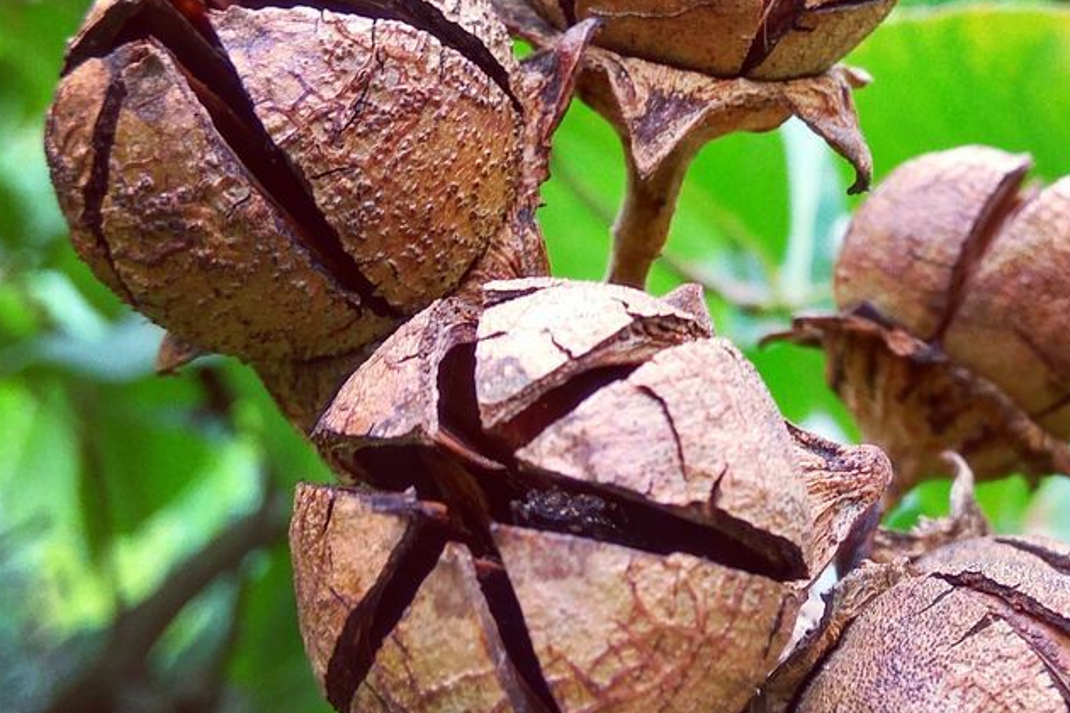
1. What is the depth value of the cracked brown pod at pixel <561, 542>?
About 10.9 cm.
